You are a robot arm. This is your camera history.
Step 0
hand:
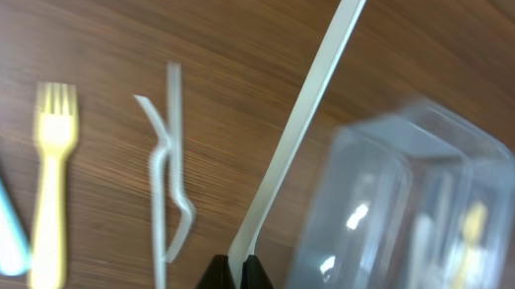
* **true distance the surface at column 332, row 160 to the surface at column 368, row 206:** 69 millimetres.
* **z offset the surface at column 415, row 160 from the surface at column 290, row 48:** 57 millimetres.
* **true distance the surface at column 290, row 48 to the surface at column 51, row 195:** 251 millimetres.
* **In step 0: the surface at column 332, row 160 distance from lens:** 340 millimetres.
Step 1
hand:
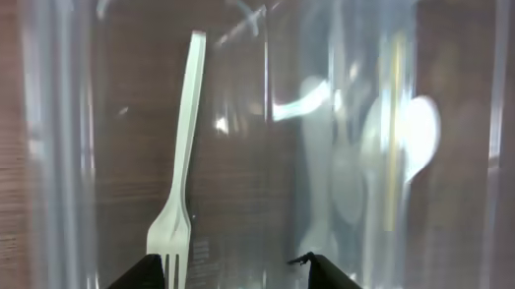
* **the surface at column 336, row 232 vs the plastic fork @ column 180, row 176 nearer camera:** The plastic fork @ column 180, row 176.
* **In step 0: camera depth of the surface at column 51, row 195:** 230 millimetres.
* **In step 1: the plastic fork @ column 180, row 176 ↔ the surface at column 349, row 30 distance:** 167 millimetres.
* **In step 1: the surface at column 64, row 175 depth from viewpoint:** 174 millimetres.
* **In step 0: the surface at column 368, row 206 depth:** 355 millimetres.
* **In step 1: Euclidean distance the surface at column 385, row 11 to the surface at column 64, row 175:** 262 millimetres.
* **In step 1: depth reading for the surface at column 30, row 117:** 166 millimetres.
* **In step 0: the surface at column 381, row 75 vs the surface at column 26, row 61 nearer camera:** The surface at column 26, row 61.
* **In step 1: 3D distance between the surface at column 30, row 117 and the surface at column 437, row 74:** 318 millimetres.
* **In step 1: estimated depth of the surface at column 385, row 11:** 266 millimetres.
